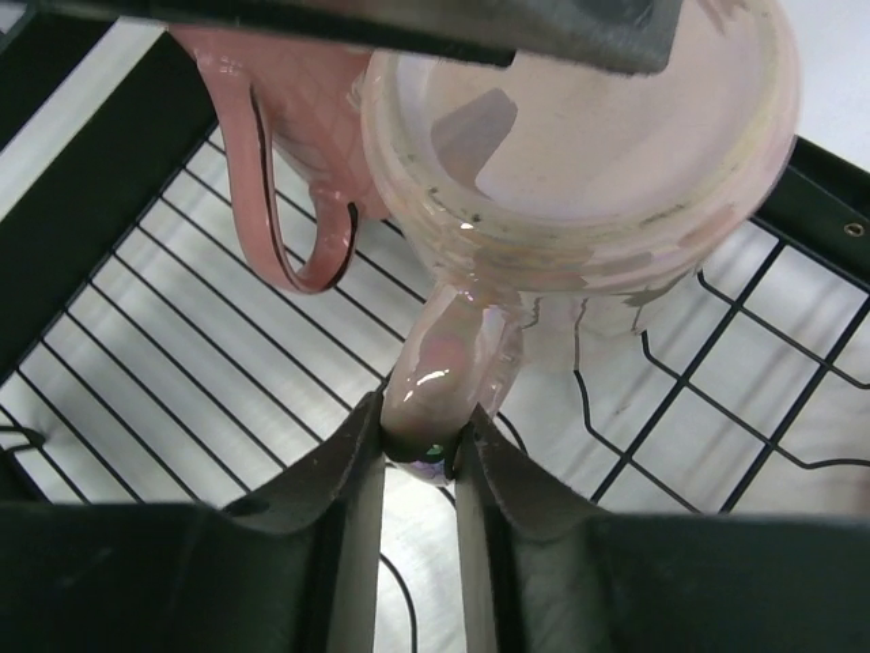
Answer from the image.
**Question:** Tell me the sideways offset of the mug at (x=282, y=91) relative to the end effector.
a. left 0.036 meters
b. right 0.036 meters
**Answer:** a.

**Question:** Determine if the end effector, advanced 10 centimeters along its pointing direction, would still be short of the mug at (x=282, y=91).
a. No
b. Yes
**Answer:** a.

